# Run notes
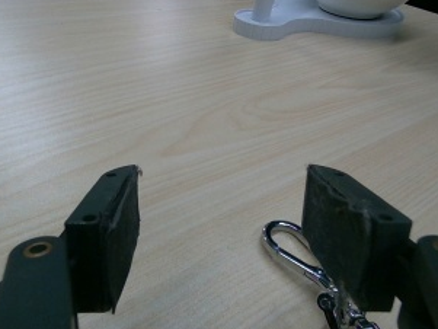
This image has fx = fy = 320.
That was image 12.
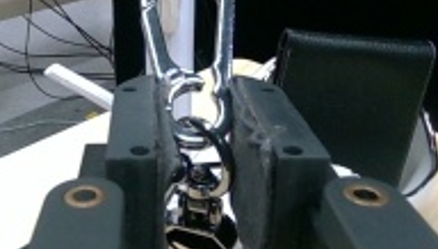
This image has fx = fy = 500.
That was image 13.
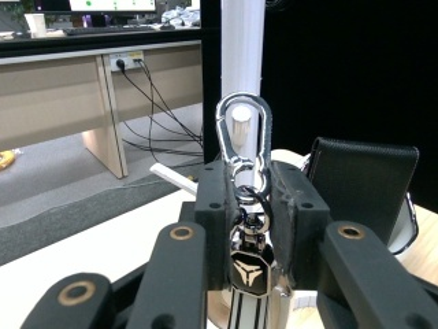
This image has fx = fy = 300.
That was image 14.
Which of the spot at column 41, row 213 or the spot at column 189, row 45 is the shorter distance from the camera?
the spot at column 41, row 213
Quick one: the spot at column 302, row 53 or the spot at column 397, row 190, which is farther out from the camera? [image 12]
the spot at column 302, row 53
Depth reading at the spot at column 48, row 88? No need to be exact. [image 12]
~0.22 metres
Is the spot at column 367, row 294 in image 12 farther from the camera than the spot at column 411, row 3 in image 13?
nope
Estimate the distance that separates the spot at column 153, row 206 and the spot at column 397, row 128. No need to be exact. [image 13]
~0.28 metres
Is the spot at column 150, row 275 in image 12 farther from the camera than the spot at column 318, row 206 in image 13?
yep
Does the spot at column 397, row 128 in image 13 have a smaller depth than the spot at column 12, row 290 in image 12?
nope
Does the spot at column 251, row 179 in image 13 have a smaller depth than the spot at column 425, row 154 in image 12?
yep
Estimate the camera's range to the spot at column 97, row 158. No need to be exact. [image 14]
~1.88 metres
